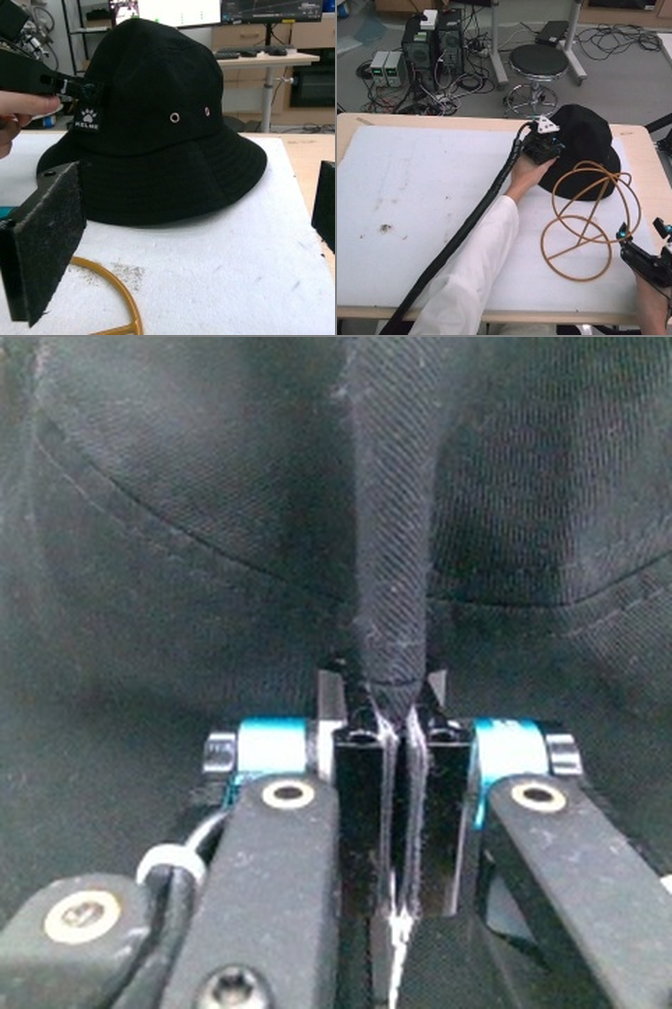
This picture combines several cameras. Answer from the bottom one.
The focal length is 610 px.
Query: how far away is point (x=614, y=637) from the black hat located at (x=144, y=547)
Answer in centimetres.
Result: I get 8.2 centimeters.
Query: How far does point (x=480, y=761) lie from the point of view of this shot? Answer in centimetres.
Result: The camera is 8.6 centimeters from point (x=480, y=761).
Query: Camera distance of the black hat located at (x=144, y=547)? Answer in centimetres.
Result: I'd say 9.4 centimeters.
Query: Estimate the distance from the camera to point (x=346, y=690). Answer in centimetres.
Result: It's about 9.5 centimeters away.
Query: I'm trying to figure out if point (x=209, y=761) or point (x=614, y=637) is closer to the camera. Which?
Result: Point (x=209, y=761), it seems.
Query: Compute the depth of point (x=82, y=413) in camera coordinates. Answer in centimetres.
Result: Approximately 9.3 centimeters.
Query: does point (x=181, y=693) exceed 20 centimeters in distance from the camera
Result: no
Query: Let me check the distance from point (x=206, y=459) to point (x=209, y=761). Answer in centimetres.
Result: Around 4.6 centimeters.
